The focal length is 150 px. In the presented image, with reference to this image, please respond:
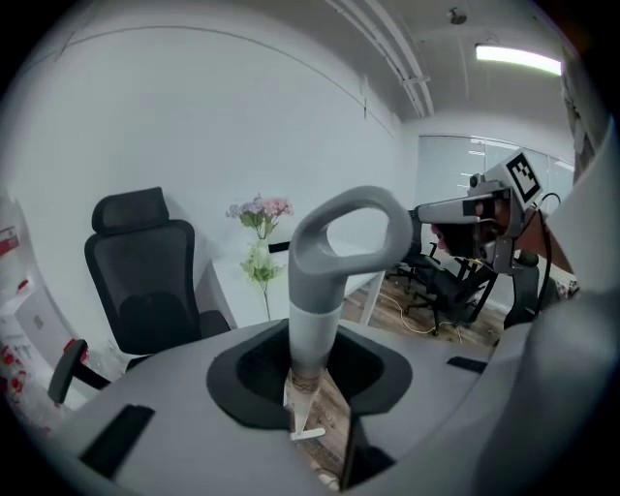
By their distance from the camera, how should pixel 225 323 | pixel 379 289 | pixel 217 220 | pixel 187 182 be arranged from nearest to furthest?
1. pixel 225 323
2. pixel 187 182
3. pixel 217 220
4. pixel 379 289

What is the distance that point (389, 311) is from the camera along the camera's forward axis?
1.402m

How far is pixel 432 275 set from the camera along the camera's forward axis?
1.111 meters

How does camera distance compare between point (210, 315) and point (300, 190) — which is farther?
point (300, 190)

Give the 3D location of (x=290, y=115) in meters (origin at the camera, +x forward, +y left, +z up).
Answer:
(0.751, 0.113, 0.855)

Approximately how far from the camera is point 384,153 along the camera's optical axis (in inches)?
63.43

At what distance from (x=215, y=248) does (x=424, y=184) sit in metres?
2.909

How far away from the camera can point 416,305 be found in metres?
1.338

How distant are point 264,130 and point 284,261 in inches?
30.00

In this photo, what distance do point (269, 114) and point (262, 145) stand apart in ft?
0.699

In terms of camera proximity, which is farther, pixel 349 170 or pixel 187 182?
pixel 349 170

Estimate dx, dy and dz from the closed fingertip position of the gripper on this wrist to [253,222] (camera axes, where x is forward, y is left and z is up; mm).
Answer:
(480, 237, 160)

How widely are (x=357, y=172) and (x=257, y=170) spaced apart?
1046mm

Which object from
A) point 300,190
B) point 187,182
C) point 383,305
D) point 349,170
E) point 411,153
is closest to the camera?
point 187,182

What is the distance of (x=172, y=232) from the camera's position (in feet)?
1.557

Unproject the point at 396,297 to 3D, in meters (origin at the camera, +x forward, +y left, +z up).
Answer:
(1.617, -1.119, -0.634)

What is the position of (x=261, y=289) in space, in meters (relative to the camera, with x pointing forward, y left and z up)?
(0.491, 0.164, -0.147)

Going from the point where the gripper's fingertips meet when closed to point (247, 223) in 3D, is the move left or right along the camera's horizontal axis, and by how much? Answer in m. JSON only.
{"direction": "left", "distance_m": 0.268}

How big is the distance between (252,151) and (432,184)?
2.635 metres

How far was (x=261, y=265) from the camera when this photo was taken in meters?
0.525

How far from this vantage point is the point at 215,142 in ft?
1.835

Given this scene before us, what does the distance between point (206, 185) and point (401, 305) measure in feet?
6.804

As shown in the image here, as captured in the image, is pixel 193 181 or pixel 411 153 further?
pixel 411 153

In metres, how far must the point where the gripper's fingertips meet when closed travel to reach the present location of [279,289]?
0.415

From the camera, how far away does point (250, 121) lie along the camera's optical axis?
0.625 m

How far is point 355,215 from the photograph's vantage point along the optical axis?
1481 mm

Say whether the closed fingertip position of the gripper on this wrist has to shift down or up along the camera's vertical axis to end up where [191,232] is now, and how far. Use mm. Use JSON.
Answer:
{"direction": "up", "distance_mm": 115}
